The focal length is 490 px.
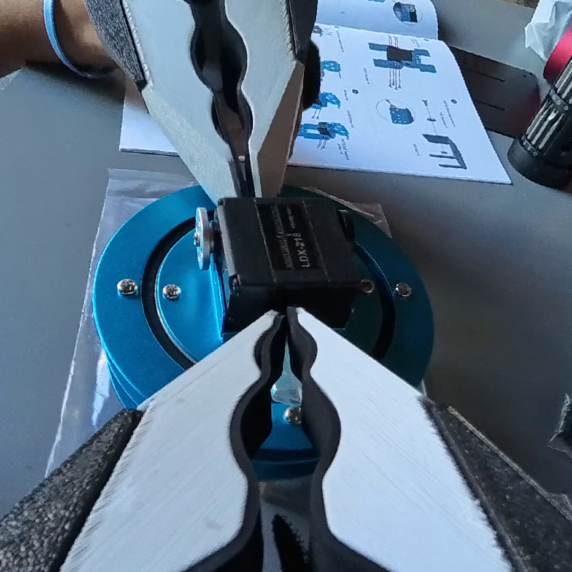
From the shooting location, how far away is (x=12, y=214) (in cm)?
28.3

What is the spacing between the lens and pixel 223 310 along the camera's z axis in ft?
0.50

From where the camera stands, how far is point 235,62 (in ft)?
0.70

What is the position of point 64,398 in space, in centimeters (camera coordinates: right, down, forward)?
(-9.8, 5.2, 21.4)

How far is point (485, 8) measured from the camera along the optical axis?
2.028ft

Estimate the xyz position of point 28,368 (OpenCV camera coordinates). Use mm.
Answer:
(-116, 40, 221)

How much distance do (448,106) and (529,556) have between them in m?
0.44

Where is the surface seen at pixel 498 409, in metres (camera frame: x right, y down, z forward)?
(0.111, 0.067, 0.250)

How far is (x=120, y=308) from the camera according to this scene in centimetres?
16.2

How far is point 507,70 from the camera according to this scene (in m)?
0.52

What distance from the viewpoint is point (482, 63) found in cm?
51.8

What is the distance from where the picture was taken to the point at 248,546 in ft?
0.21

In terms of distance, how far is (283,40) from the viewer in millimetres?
201
